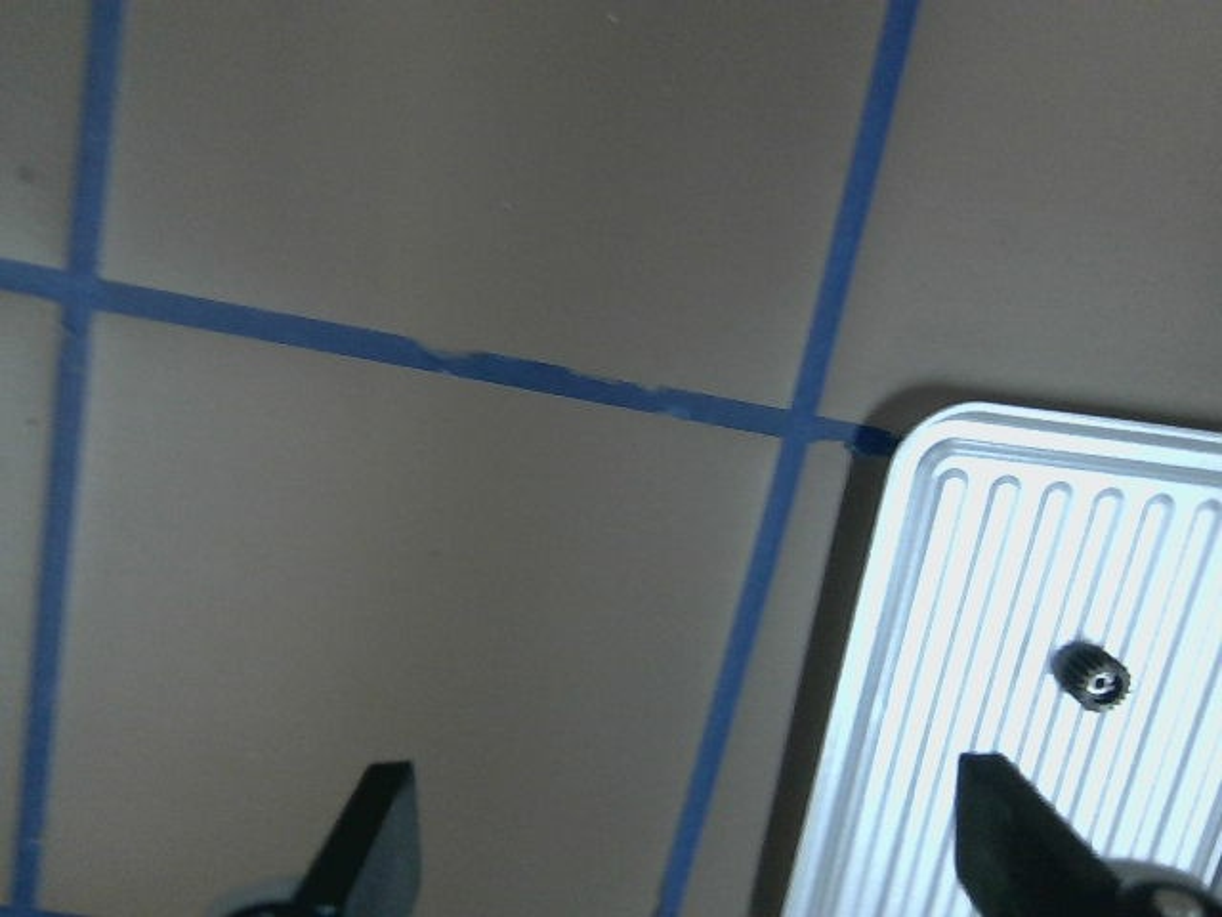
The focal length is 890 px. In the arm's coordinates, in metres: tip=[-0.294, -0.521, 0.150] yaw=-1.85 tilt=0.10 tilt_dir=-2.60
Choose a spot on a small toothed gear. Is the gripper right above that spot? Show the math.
Small toothed gear: at (1093, 677)
Where the gripper would land: (614, 541)
Error right in the picture ~ 0.176 m
Error up in the picture ~ -0.058 m
Picture right, in the arm's axes = (cos(yaw), sin(yaw)) = (cos(-1.85), sin(-1.85)) = (-0.276, -0.961)
Picture up, in the arm's axes = (-sin(yaw), cos(yaw)) = (0.961, -0.276)
Move = error right * picture right + error up * picture up = 0.176 * (-0.276, -0.961) + (-0.058) * (0.961, -0.276) = (-0.104, -0.153) m
Goal = tip + move = (-0.294, -0.521) + (-0.104, -0.153) = (-0.398, -0.674) m
Length of the move = sqrt((-0.104)**2 + (-0.153)**2) = 0.185 m
Lined up (within 0.02 m)? 0.185 >= 0.02, so no
